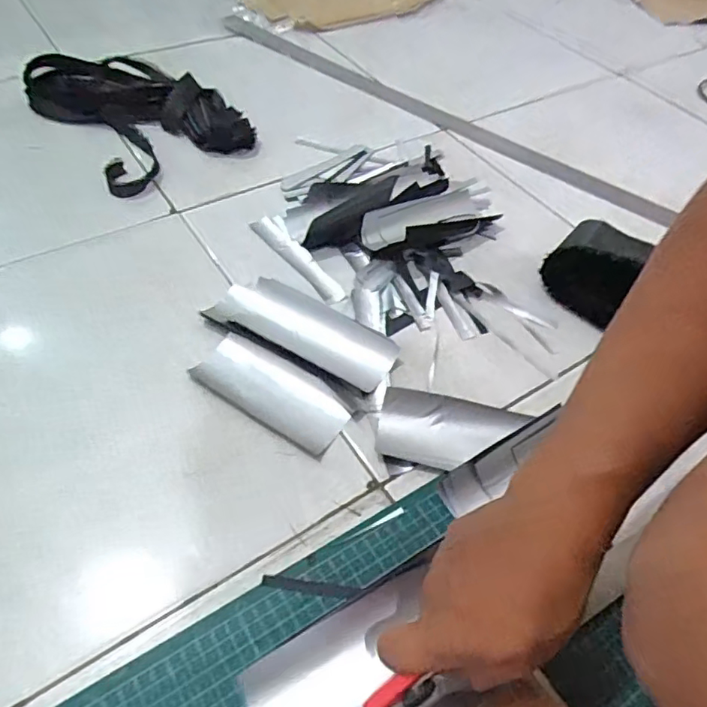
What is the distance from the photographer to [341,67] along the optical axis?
0.86 meters

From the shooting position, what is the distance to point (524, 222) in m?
0.65

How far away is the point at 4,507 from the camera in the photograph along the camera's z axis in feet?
1.38

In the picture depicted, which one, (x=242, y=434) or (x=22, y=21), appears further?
(x=22, y=21)

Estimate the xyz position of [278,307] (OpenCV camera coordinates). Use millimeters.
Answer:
(-71, -44, 529)

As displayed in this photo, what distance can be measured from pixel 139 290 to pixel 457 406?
323 millimetres

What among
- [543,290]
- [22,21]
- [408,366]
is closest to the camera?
[408,366]

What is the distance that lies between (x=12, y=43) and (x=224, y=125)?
0.68 m

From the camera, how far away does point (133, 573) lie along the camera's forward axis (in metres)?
0.39

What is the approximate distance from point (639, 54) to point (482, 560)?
1.12 meters

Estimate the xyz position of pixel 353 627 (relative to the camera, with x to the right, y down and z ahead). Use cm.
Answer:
(0.0, 17.3, 35.1)

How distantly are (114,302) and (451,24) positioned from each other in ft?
2.78

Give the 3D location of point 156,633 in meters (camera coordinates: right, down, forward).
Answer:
(-0.128, 0.182, 0.364)

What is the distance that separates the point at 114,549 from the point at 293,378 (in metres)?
0.19

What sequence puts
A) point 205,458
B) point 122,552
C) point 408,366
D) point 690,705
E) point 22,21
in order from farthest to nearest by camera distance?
point 22,21 → point 408,366 → point 205,458 → point 122,552 → point 690,705

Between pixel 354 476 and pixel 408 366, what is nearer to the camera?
pixel 354 476

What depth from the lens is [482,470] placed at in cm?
43.6

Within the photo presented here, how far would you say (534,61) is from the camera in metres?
1.02

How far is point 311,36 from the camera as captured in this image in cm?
89.5

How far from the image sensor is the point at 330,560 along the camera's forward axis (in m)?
0.40

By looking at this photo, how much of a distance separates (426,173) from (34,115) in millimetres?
492

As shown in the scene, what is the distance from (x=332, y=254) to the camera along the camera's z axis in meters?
0.59

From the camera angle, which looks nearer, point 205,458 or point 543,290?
point 205,458
